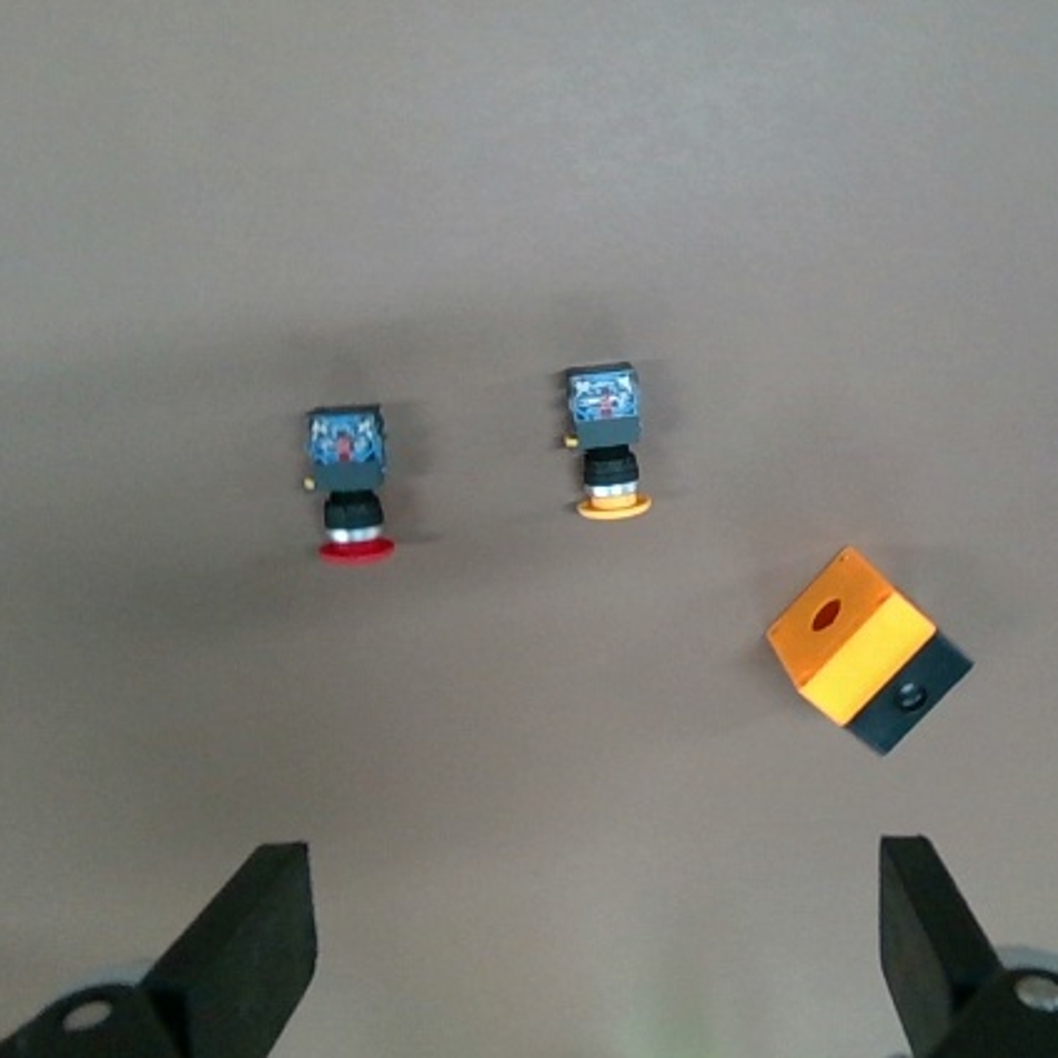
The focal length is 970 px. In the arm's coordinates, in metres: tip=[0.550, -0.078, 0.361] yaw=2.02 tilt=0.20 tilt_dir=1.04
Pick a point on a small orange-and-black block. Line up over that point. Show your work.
Small orange-and-black block: pixel (857, 645)
Spot straight below the gripper: (554, 429)
Error right in the picture: about 0.148 m
Error up in the picture: about -0.103 m
Picture right, in the arm's axes = (cos(yaw), sin(yaw)) = (cos(2.02), sin(2.02)) = (-0.434, 0.901)
Picture up, in the arm's axes = (-sin(yaw), cos(yaw)) = (-0.901, -0.434)
Move = error right * picture right + error up * picture up = 0.148 * (-0.434, 0.901) + (-0.103) * (-0.901, -0.434) = (0.029, 0.178) m
New position = tip + move = (0.550, -0.078) + (0.029, 0.178) = (0.579, 0.100) m
Length of the move = sqrt(0.029^2 + 0.178^2) = 0.180 m
Already lined up (within 0.02 m)? 0.180 >= 0.02, so no
